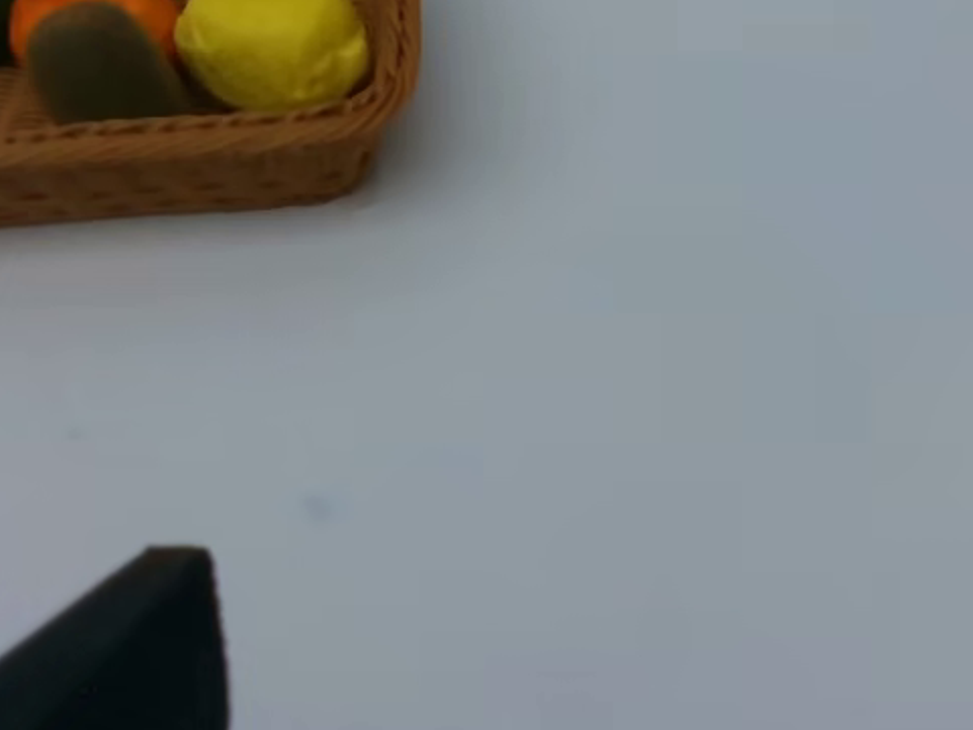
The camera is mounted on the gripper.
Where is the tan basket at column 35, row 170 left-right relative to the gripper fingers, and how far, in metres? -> Left: 0.230 m.
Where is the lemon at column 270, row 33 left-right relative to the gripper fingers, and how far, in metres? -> Left: 0.144 m.
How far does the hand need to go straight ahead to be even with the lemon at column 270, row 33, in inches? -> 16.3 in.
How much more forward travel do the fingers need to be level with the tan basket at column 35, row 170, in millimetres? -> 369 mm.
